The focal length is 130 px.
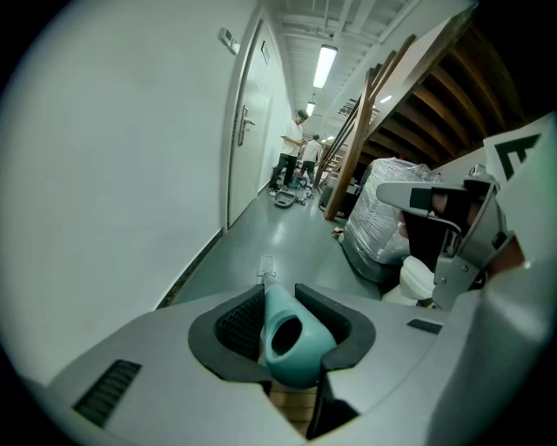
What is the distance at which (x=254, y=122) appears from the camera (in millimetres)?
1199

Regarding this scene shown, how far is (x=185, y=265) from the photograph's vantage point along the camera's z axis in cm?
76.1

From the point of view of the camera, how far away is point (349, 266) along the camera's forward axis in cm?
126.3

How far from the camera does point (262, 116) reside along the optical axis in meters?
1.36

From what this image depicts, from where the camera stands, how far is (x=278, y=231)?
5.236 feet

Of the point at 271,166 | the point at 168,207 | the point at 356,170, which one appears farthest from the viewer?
the point at 271,166

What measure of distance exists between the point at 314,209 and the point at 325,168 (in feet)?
5.18

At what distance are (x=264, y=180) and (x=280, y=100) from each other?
1607 mm

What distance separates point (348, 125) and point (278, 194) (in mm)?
1895

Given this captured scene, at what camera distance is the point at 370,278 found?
1.06m

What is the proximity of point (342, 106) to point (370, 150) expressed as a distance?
2.82 metres

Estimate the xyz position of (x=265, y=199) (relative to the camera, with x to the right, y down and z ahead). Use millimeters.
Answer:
(-261, -425, 2377)

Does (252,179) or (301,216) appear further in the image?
(301,216)

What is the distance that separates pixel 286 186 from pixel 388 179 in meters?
2.55

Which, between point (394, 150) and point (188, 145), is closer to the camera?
point (188, 145)

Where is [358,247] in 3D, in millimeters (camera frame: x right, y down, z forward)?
(781, 249, 1193)

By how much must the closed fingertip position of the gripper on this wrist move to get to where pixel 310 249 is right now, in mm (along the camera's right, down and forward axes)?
(323, 238, 1295)

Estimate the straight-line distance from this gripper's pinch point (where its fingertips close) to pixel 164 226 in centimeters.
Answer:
69.2

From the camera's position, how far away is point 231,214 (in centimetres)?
135.7

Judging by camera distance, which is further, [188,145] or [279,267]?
[279,267]

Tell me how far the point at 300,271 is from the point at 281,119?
122.78 inches

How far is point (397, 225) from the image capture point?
85.2cm

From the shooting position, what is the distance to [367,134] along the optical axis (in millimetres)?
1412

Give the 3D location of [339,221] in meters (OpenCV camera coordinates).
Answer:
(1.051, -0.023, 2.193)

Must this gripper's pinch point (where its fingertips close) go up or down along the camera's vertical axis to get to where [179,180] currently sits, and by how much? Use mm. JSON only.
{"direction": "up", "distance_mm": 265}

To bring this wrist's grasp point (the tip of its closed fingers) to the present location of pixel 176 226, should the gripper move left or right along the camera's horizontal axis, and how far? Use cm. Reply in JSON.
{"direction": "left", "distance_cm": 57.6}

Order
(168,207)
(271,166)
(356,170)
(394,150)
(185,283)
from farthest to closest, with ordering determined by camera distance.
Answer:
(271,166), (356,170), (394,150), (185,283), (168,207)
